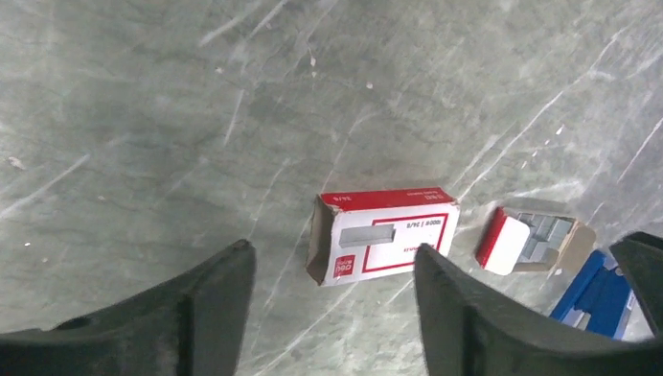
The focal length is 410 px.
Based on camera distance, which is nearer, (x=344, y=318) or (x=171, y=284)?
(x=171, y=284)

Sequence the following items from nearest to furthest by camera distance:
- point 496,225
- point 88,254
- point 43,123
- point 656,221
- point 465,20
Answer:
point 43,123 < point 88,254 < point 465,20 < point 496,225 < point 656,221

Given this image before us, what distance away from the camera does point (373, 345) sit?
0.779ft

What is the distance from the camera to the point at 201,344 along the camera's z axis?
9.3 cm

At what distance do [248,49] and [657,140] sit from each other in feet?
1.034

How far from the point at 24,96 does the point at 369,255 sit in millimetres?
132

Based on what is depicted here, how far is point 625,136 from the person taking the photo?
27.3 centimetres

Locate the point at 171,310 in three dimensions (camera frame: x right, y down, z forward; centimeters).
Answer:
(-3.2, 2.4, 8.3)

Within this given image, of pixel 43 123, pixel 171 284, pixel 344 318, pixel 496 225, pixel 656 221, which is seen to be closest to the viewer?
pixel 171 284

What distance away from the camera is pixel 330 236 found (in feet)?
0.554

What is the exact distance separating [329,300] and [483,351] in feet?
0.467

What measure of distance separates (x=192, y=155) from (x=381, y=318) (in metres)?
0.143

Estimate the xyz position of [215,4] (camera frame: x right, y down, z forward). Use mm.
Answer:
(-36, -56, 129)

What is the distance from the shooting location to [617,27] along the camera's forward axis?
22.2 cm

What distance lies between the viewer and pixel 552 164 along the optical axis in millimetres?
246

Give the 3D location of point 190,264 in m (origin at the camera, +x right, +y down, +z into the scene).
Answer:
(-0.055, 0.030, 0.162)

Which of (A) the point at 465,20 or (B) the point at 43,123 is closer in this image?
(B) the point at 43,123

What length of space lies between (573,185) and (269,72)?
0.732ft

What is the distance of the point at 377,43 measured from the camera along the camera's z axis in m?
0.160

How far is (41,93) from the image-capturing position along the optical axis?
0.119 meters

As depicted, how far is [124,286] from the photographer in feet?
0.502

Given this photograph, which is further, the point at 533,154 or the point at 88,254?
the point at 533,154
